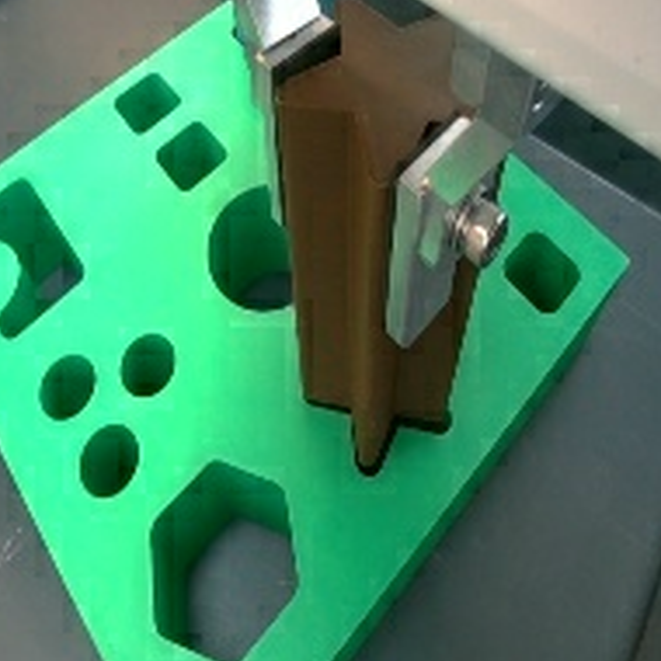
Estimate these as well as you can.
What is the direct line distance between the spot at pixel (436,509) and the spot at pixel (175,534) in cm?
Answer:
9.8 cm
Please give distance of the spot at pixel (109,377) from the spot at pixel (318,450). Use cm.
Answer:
8.6 cm
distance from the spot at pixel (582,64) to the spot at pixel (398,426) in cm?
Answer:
14.0 cm
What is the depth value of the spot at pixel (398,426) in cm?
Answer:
20.0 cm
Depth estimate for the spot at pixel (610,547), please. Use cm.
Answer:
23.2 cm
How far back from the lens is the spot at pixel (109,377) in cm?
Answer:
21.2 cm
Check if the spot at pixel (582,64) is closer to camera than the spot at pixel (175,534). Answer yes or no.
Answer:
yes
